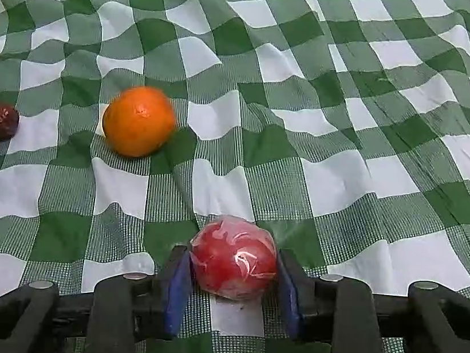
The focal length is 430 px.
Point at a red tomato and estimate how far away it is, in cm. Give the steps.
Pixel: (232, 254)
Endpoints: (232, 216), (235, 299)
Apparent size = sqrt((235 - 232)^2 + (299 - 216)^2) = 83 px
Real size ≈ 2.7 cm
Distance from the camera = focal length * real size / apparent size = 430 * 2.7 / 83 = 14.0 cm
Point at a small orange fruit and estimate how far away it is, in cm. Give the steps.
Pixel: (140, 119)
Endpoints: (108, 141), (169, 101)
Apparent size = sqrt((169 - 108)^2 + (141 - 101)^2) = 73 px
Real size ≈ 3.6 cm
Distance from the camera = focal length * real size / apparent size = 430 * 3.6 / 73 = 21.2 cm
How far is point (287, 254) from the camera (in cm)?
13.0
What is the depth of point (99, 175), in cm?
19.9
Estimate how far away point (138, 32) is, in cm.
29.1
